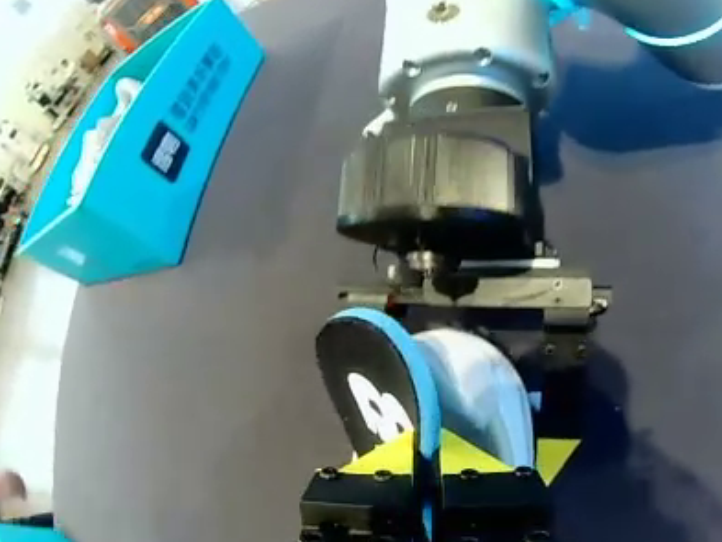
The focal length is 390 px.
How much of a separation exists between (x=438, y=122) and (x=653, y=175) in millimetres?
179

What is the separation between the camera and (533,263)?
152 millimetres

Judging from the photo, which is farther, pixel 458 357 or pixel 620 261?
pixel 620 261

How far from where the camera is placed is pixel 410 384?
0.112m

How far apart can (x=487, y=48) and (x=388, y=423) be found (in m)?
0.158

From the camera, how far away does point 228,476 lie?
0.272m

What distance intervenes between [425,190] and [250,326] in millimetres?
247

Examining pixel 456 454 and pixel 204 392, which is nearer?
pixel 456 454

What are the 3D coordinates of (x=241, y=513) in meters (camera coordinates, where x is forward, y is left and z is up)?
(0.254, 0.103, -0.187)

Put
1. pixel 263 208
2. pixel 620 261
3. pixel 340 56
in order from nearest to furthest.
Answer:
pixel 620 261, pixel 263 208, pixel 340 56

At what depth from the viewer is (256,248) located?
0.352 metres

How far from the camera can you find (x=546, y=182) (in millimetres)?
250

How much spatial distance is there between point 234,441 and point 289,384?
2.87 inches

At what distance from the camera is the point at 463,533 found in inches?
2.68

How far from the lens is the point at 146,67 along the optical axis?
550 mm

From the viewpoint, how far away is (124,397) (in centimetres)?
37.1

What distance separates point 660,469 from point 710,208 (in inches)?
7.06

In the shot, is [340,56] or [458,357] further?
[340,56]

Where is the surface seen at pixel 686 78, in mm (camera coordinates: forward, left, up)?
(163, -204, 132)

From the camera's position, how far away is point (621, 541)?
0.141 metres

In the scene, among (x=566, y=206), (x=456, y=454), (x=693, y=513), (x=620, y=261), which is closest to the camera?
(x=456, y=454)

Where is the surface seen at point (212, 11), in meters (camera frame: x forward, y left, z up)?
(0.424, 0.223, 0.354)

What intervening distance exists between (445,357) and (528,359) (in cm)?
11.0
